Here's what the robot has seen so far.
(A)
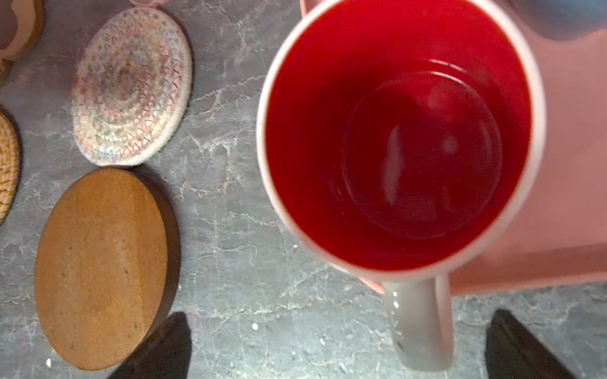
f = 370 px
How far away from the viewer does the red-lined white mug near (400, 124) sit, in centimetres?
In this image, the depth of the red-lined white mug near (400, 124) is roughly 17.5 cm.
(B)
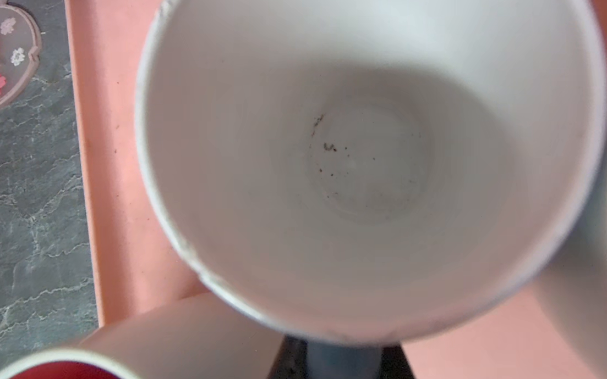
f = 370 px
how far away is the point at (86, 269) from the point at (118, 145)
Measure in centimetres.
The estimated distance from the point at (86, 269) to the point at (118, 145) is 6.1 cm.
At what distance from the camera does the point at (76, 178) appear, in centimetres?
Looking through the camera, the point at (76, 178) is about 21.4 cm away.
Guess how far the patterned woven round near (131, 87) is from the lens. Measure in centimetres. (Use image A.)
Relative to the camera, the patterned woven round near (131, 87) sits at a depth of 25.5 cm.
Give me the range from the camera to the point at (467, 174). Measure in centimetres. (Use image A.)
Along the camera's viewing axis, the point at (467, 174) is 16.2 cm out.
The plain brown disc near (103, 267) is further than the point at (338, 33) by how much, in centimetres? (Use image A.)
The camera's distance to the plain brown disc near (103, 267) is greater than its distance to the point at (338, 33) by 12.2 cm.
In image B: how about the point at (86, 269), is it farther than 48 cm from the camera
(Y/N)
N
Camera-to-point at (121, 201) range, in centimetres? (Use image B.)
From where the picture was taken, the point at (121, 201) is about 19.9 cm away.
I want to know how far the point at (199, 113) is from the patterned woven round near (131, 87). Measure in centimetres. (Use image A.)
The straight-line distance between the point at (199, 113) and the patterned woven round near (131, 87) is 5.7 cm.
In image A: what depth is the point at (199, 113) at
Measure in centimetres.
Measured from the camera, the point at (199, 113) is 23.8 cm away.
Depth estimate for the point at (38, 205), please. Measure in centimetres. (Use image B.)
The distance between the lens and the point at (38, 205) is 21.9 cm.
